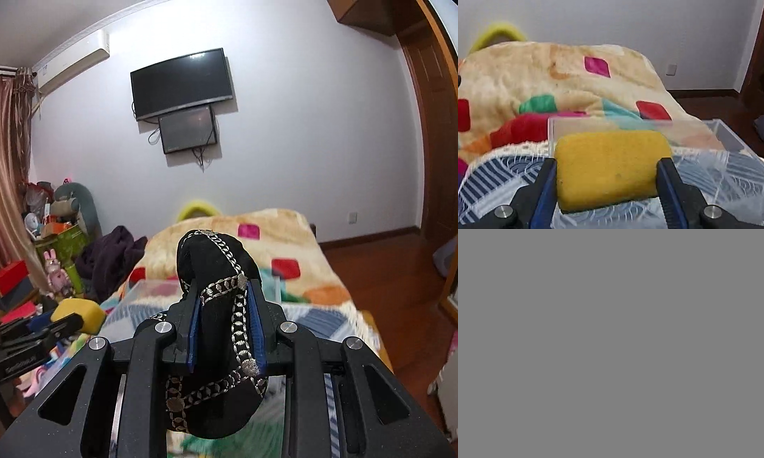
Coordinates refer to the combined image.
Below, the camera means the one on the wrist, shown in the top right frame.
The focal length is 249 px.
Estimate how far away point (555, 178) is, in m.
0.110
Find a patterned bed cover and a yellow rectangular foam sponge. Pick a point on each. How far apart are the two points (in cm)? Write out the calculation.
Patterned bed cover: at (496, 184), depth ≈ 26.7 cm
Yellow rectangular foam sponge: at (612, 167), depth ≈ 11.8 cm
Gap in the image plane ≈ 15.4 cm
Depth gap = 26.7 − 11.8 = 14.9 cm
Distance = √(gap in the image plane² + depth gap²) = √(15.4² + 14.9²) = 21.4 cm
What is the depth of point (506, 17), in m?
1.336
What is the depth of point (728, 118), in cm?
189.9
